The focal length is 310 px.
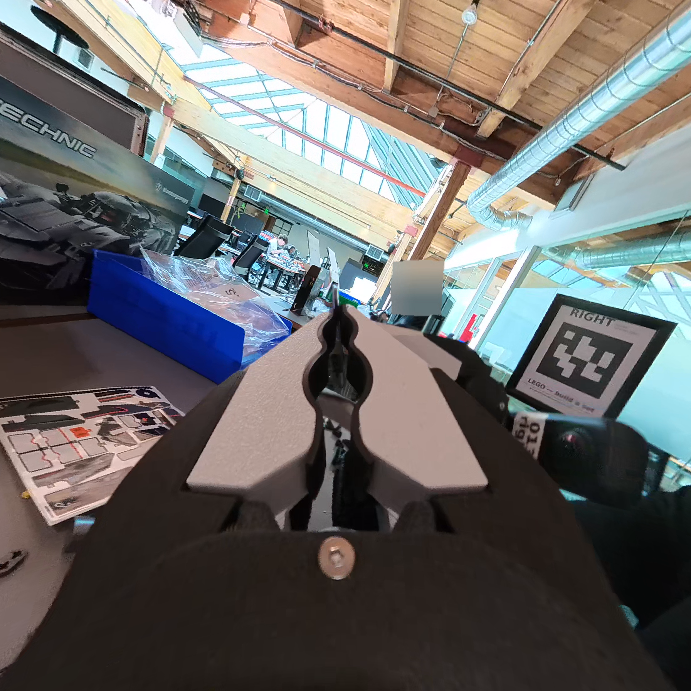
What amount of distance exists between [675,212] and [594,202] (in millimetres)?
1065

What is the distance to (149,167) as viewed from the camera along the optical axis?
498 millimetres

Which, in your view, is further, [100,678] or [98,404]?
[98,404]

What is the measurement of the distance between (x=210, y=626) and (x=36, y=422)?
333 millimetres

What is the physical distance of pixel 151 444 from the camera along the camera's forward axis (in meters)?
0.29

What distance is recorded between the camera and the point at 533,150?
2.64 m

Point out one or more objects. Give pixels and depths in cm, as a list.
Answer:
- blue bin [169, 332]: 47.1 cm
- sticker sheet [77, 441]: 26.3 cm
- grey table [69, 352]: 37.5 cm
- marker sign [585, 356]: 80.5 cm

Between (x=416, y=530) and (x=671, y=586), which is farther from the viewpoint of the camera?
(x=671, y=586)

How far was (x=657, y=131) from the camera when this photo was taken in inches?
103.73

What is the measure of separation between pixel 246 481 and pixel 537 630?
0.05m

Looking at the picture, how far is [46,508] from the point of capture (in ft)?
0.66

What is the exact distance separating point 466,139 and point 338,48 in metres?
1.86

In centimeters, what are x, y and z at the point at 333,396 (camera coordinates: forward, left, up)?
(17.5, 0.8, -2.9)

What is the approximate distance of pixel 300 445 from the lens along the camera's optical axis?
0.07 m

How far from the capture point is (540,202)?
3.88 m

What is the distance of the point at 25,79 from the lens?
0.54 m

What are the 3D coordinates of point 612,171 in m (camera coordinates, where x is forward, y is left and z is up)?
(3.102, -2.608, 1.708)

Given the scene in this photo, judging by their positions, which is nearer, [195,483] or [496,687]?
[496,687]
